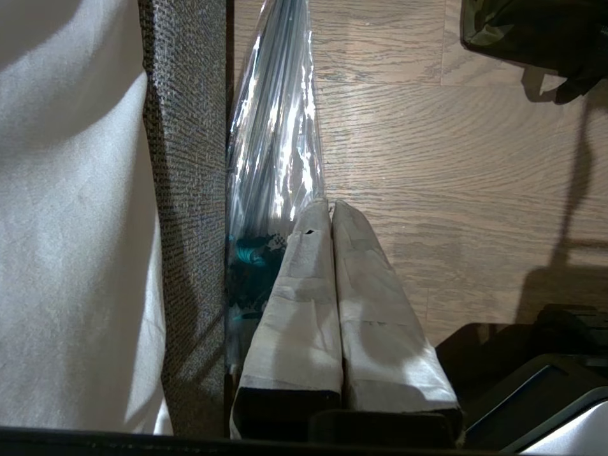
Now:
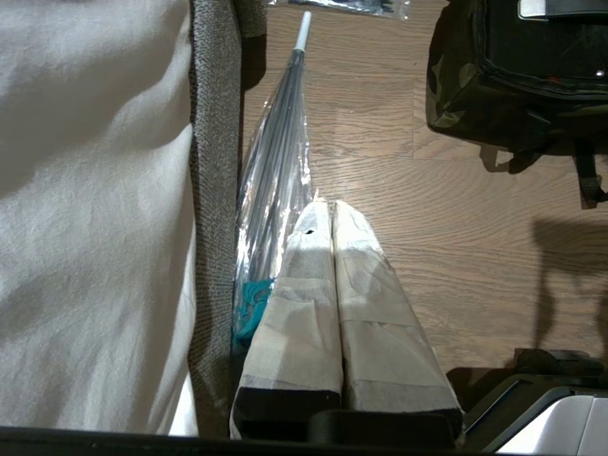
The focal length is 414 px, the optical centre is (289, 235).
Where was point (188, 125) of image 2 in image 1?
[140, 76]
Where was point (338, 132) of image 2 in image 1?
[350, 51]
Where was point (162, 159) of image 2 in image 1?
[92, 148]
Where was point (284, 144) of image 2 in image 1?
[284, 67]
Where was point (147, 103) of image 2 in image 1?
[43, 68]
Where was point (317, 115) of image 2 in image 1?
[324, 29]
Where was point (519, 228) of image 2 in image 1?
[559, 170]
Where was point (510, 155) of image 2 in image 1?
[560, 80]
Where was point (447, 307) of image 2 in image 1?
[466, 260]
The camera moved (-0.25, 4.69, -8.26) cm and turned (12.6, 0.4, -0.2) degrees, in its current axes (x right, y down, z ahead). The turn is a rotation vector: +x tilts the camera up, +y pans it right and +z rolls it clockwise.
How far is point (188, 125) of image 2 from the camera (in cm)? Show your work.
In image 1: (140, 76)
Lens distortion: small
With the camera's turn undone = (140, 76) rotated by (-12.6, -0.4, 0.2) degrees = (146, 173)
Disparity in y = 173 - 125 = 48 px
Pixels from centre = 173 - 235 = -62 px
Depth = (focal length * move down - pixels from centre * move ahead) / disparity = (414 * 4.69 - (-62) * (-8.26)) / 48 = (1941.66 - 512.12) / 48 = 1429.54 / 48 = 29.8 cm
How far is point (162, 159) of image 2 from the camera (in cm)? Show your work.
In image 1: (92, 148)
Lens distortion: small
With the camera's turn undone = (92, 148) rotated by (-12.6, -0.4, 0.2) degrees = (93, 239)
Disparity in y = 239 - 159 = 80 px
Pixels from centre = 239 - 235 = 4 px
Depth = (focal length * move down - pixels from centre * move ahead) / disparity = (414 * 4.69 - 4 * (-8.26)) / 80 = (1941.66 - (-33.04)) / 80 = 1974.7 / 80 = 24.7 cm
